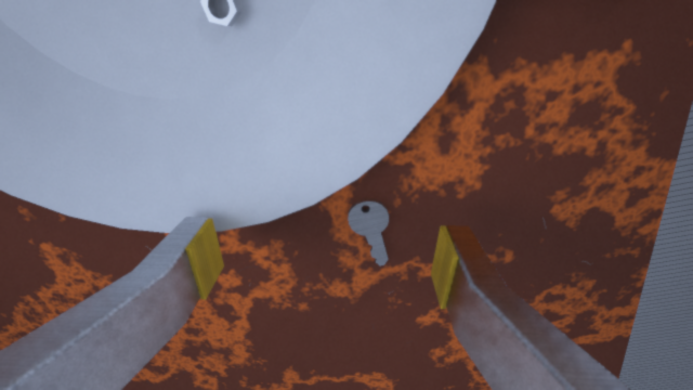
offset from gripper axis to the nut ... Left 3.4 cm, up 7.6 cm.
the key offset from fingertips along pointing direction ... 2.2 cm.
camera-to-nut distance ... 9.7 cm.
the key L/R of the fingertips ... Right.
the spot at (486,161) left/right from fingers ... Right 6.5 cm.
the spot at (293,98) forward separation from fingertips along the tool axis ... 1.7 cm.
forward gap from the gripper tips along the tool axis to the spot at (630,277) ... 2.7 cm.
